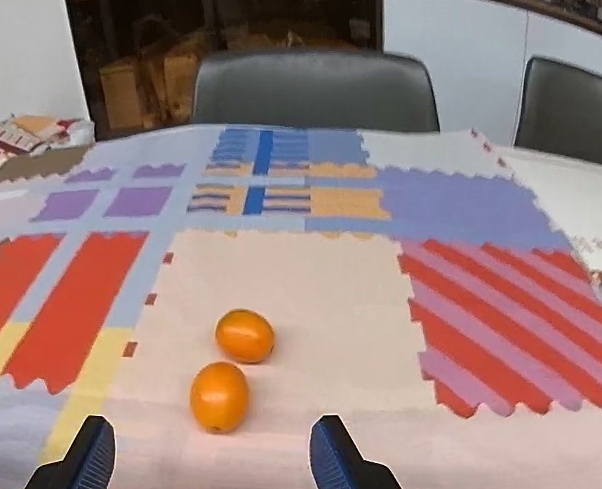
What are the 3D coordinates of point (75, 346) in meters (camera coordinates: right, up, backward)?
(-0.148, -0.065, -0.253)

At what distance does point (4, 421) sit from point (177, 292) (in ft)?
0.497

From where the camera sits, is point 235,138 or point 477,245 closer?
point 477,245

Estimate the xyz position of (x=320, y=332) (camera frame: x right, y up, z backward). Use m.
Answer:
(0.013, -0.056, -0.272)

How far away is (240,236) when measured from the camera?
36.1 centimetres

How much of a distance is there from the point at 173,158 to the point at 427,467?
439mm

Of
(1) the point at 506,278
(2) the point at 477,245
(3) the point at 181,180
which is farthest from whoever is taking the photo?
(3) the point at 181,180

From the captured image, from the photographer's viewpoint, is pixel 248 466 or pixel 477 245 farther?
pixel 477 245

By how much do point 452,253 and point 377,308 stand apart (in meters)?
0.104

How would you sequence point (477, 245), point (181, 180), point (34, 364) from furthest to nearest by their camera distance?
1. point (181, 180)
2. point (477, 245)
3. point (34, 364)

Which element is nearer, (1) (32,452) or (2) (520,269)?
(1) (32,452)

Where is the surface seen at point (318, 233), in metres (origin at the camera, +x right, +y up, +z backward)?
(0.015, 0.009, -0.367)

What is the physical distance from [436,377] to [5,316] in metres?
0.310

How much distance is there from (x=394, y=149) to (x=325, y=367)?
0.364m

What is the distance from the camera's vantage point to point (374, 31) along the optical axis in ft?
3.407

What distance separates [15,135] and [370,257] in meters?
1.427

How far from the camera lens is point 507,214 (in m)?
0.416

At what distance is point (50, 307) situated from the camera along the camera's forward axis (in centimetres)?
28.2

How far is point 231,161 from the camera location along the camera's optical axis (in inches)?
19.45

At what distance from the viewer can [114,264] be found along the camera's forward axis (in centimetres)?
32.7

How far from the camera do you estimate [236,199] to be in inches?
16.35

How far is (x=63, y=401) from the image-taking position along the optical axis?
214 millimetres

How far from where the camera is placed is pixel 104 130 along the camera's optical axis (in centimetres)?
121.3
